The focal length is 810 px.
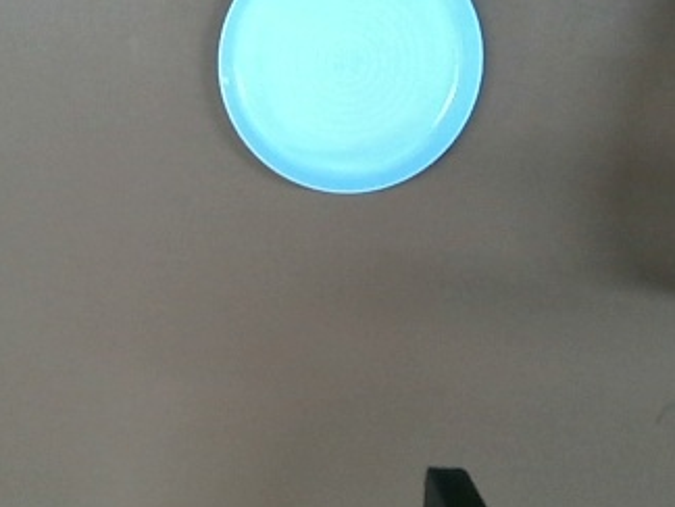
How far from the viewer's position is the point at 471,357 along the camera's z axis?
654 millimetres

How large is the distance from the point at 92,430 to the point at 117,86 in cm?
28.1

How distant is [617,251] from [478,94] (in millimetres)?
161

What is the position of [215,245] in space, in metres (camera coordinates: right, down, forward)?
(-0.095, -0.007, 0.617)

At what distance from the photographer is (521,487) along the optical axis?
0.69 m

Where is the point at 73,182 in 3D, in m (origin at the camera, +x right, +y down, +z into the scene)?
(-0.202, -0.054, 0.598)

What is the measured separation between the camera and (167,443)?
2.159 ft

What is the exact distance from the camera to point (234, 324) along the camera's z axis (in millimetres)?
635

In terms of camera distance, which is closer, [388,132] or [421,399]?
[388,132]

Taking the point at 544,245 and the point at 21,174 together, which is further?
the point at 544,245

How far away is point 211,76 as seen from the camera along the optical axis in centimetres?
58.4

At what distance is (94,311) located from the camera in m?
0.63

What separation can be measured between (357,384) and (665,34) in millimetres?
344

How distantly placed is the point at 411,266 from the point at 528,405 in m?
0.15

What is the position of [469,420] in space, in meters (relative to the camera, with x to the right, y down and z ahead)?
(0.102, 0.131, 0.667)

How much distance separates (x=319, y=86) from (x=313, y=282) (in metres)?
0.15

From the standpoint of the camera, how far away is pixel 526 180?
619 mm

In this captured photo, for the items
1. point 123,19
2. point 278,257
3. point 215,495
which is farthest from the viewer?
point 215,495

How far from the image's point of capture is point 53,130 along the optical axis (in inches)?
23.09

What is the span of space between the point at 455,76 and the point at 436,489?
47.1 centimetres

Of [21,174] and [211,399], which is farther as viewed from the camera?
[211,399]

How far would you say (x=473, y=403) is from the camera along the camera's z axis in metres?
0.66

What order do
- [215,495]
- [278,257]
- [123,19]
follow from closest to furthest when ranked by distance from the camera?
1. [123,19]
2. [278,257]
3. [215,495]
